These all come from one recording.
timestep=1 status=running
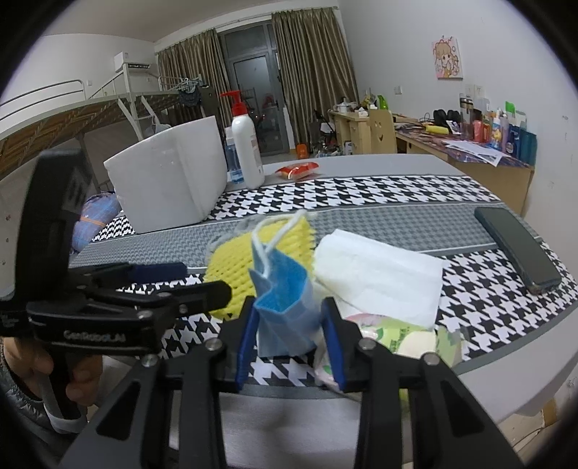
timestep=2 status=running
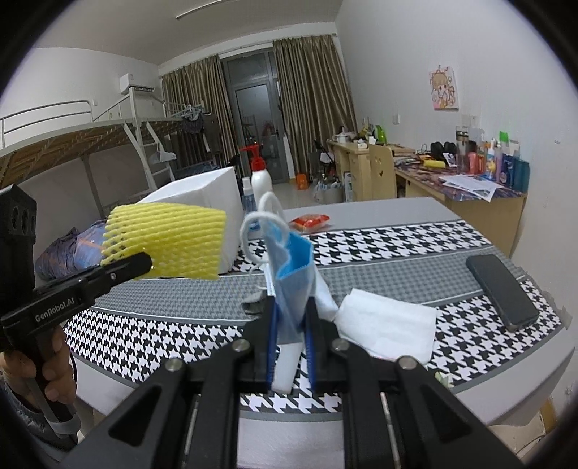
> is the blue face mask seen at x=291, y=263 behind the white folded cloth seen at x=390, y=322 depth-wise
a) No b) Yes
a) No
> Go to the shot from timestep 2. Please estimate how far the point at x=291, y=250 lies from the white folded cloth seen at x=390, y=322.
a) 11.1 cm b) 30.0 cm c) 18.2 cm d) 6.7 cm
c) 18.2 cm
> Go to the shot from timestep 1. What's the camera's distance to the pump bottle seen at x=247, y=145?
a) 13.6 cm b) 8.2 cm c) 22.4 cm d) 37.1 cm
d) 37.1 cm
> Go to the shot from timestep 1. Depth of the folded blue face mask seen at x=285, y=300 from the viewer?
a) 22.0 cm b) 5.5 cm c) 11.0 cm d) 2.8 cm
c) 11.0 cm
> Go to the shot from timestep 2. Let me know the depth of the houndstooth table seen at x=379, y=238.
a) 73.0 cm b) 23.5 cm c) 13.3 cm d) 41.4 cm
d) 41.4 cm
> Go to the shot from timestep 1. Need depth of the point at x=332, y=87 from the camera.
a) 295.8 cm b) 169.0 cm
a) 295.8 cm
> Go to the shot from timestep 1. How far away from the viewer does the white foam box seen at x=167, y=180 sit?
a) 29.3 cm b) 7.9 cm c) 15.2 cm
a) 29.3 cm
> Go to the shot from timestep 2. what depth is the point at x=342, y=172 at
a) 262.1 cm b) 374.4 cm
a) 262.1 cm
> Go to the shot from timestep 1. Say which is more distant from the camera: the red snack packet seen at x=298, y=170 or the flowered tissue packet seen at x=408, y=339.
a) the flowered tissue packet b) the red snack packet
b) the red snack packet
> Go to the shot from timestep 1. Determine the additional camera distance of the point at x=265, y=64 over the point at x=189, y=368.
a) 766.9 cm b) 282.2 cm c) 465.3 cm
b) 282.2 cm
